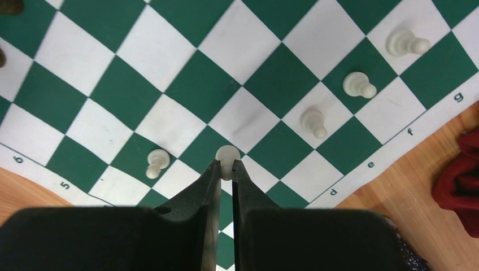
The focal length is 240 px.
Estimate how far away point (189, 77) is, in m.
0.157
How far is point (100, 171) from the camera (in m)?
0.188
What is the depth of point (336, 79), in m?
0.160
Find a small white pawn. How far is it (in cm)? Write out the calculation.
Location: (159, 156)
Opposite edges: (148, 156), (162, 169)
Span in the image = sqrt((162 - 148)^2 + (169 - 156)^2) = 19 px
Real span: about 1.5 cm
Depth = focal length * real span / span in the image = 240 * 1.5 / 19 = 18.9 cm
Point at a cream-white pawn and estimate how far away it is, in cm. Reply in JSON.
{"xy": [226, 155], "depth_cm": 14.8}
